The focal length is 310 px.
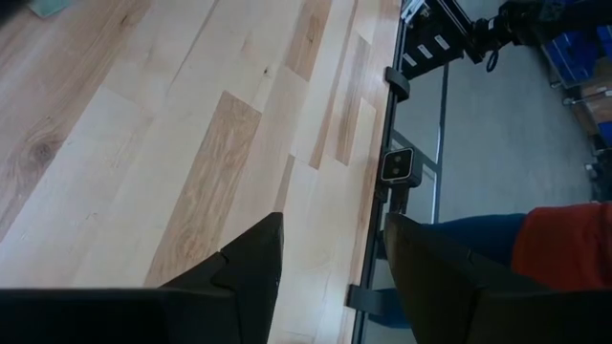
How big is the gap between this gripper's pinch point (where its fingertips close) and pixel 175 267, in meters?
0.208

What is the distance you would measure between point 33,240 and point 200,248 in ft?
0.384

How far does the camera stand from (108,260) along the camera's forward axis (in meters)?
0.237

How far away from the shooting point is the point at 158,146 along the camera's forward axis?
27.7 centimetres

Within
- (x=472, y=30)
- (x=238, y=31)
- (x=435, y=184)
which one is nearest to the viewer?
(x=238, y=31)

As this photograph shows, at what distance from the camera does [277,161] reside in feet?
1.167

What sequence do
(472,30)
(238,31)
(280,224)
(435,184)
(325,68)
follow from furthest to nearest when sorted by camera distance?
(435,184) → (472,30) → (325,68) → (238,31) → (280,224)

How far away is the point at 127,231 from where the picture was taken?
24.8 centimetres

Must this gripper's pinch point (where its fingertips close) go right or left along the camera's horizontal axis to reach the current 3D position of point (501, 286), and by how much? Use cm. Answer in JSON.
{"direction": "right", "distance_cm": 2.7}

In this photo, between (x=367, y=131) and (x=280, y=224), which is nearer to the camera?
(x=280, y=224)

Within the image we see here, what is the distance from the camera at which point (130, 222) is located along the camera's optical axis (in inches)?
9.89

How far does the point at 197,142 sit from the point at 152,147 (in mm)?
41

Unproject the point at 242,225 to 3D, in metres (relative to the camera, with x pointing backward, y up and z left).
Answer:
(-0.312, -0.049, 0.066)

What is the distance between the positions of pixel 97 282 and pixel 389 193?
0.370 metres

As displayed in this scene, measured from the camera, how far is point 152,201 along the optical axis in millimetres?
265

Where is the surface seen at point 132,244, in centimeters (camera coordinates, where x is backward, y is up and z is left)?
(-24.9, -5.5, 14.2)

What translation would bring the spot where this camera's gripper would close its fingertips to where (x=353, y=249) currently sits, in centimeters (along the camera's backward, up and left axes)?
(-29.2, -7.7, -4.9)

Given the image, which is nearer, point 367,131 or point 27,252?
point 27,252

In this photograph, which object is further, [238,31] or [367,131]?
[367,131]

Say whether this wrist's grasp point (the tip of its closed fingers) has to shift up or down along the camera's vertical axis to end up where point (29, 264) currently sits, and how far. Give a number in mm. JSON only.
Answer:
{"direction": "down", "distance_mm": 41}

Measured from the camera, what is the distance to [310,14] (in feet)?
1.471

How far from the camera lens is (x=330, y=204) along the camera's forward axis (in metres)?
0.394

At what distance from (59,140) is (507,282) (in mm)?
289

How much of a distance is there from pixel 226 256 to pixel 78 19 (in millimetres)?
295

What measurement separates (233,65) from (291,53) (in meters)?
0.093

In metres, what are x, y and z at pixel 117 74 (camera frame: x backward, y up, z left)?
(-0.267, 0.089, 0.166)

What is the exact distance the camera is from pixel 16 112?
0.722ft
